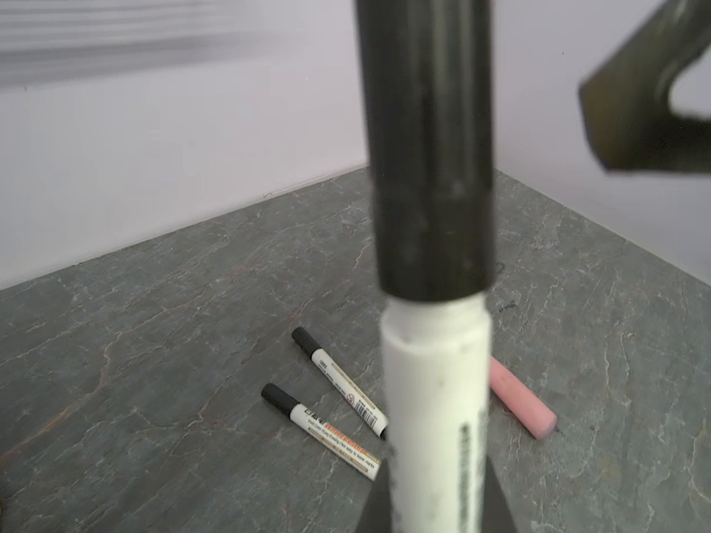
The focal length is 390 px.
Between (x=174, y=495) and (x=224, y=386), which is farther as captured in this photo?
(x=224, y=386)

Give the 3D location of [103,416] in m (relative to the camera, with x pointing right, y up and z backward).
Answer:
(-0.197, -0.112, -0.360)

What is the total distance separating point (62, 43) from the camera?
1.383ft

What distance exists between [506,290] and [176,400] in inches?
13.91

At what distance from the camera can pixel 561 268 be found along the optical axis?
486 mm

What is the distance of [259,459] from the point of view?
12.84 inches

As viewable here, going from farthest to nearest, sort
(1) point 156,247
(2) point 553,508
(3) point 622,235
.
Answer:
(3) point 622,235
(1) point 156,247
(2) point 553,508

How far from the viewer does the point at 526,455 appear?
314mm

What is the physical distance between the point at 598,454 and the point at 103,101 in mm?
583

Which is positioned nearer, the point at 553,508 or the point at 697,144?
the point at 697,144

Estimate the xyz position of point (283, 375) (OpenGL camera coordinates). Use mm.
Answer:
(-62, -94, -381)

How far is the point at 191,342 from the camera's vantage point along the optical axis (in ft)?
1.347

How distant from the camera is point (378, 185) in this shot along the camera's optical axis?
0.039 m

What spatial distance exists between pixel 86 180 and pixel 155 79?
0.126 meters

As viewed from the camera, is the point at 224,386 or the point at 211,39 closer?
the point at 224,386

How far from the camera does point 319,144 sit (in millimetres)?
625

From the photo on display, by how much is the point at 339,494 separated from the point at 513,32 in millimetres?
716

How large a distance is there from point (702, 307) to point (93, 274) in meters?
0.723

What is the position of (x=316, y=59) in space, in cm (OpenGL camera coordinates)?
(-5.0, 27.4, -56.6)

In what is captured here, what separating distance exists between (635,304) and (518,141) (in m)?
0.381

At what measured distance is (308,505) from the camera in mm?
299

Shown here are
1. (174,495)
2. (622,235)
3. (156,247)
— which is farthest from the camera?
(622,235)

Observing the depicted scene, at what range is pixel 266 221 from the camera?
55.3 centimetres
